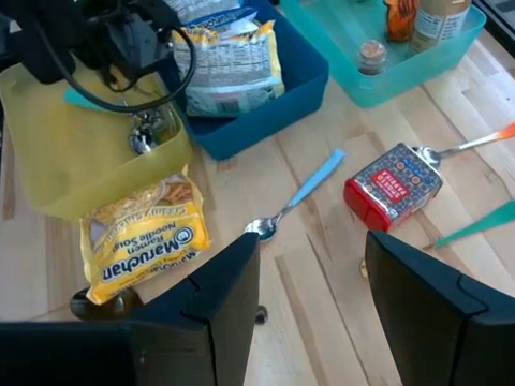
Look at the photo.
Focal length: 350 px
<question>Figure out the distance from the fingertips to the yellow noodle packet at (144, 234).</question>
<answer>0.300 m.</answer>
<question>What lateral offset separates the spoon at (268, 225) from the gripper's fingertips?</question>
<answer>Left by 0.032 m.</answer>
<question>Would the spoon at (268, 225) remain out ahead of the end effector after it moves 0.5 m forward?</question>
<answer>No.</answer>
